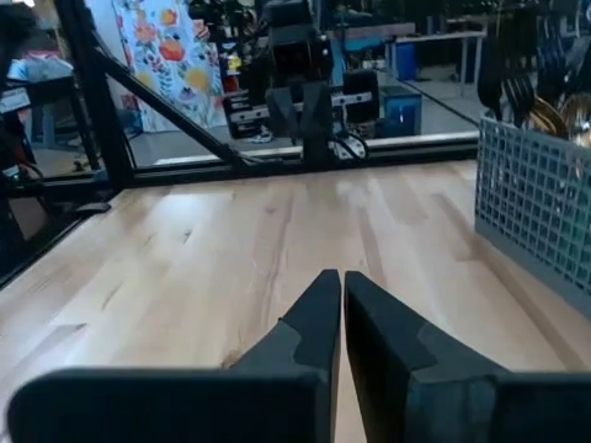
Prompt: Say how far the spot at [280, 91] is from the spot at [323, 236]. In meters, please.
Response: 0.174 m

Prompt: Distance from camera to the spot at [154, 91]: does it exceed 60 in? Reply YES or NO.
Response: NO

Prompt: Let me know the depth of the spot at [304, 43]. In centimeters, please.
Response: 45.4 cm

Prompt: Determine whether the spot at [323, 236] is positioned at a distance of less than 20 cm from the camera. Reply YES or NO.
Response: NO

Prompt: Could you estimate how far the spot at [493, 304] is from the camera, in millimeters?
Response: 333 mm

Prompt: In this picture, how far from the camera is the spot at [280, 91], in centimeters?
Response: 45.5 cm

